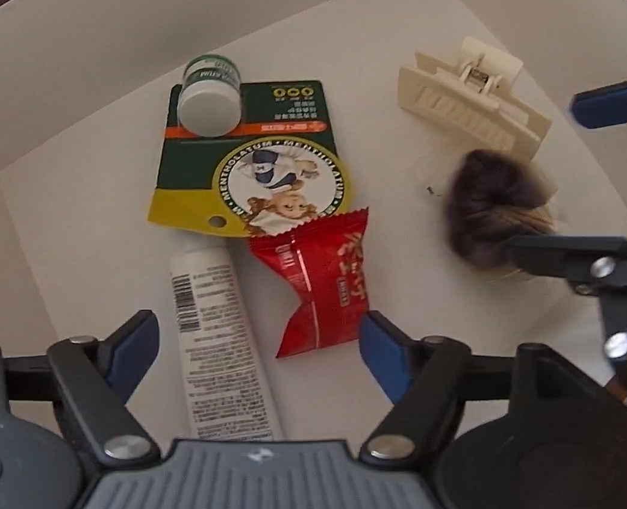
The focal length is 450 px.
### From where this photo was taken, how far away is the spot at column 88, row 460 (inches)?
2.4 inches

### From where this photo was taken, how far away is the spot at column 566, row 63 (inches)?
9.4 inches

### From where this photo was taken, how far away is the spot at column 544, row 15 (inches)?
9.0 inches

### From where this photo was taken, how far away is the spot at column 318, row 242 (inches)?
7.2 inches

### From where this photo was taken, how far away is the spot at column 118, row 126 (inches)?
9.1 inches

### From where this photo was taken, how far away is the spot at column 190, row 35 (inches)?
8.9 inches

